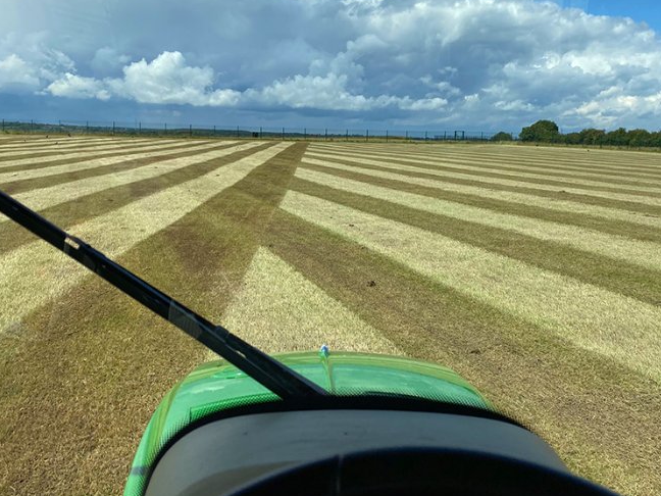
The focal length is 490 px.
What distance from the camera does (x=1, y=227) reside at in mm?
8843

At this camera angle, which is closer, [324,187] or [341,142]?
[324,187]

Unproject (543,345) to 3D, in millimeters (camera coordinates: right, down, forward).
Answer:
(2119, 966, 4843)

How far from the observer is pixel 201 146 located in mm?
37683

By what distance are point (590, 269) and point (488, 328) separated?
305 centimetres

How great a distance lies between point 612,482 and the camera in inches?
118

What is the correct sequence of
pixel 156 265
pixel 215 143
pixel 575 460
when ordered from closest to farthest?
1. pixel 575 460
2. pixel 156 265
3. pixel 215 143

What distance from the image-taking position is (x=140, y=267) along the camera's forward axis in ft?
22.1

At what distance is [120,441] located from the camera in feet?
10.8

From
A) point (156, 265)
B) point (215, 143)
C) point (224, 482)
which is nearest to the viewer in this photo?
point (224, 482)

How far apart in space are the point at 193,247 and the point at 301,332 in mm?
3614

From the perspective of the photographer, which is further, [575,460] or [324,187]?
[324,187]

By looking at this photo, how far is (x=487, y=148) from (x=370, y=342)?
54.6m

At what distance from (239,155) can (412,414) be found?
2819 centimetres

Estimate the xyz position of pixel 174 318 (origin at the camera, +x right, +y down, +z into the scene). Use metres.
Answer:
(-0.50, 0.23, 1.58)

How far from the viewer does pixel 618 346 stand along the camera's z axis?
4830mm

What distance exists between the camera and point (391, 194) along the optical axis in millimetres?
14284

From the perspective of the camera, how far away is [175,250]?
303 inches

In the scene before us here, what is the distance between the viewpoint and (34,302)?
5521 mm

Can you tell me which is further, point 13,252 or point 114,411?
point 13,252

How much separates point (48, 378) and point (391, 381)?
3.36 meters

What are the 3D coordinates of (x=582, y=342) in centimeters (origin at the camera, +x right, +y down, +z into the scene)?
(256, 95, 492)

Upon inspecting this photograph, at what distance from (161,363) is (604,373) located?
12.8ft
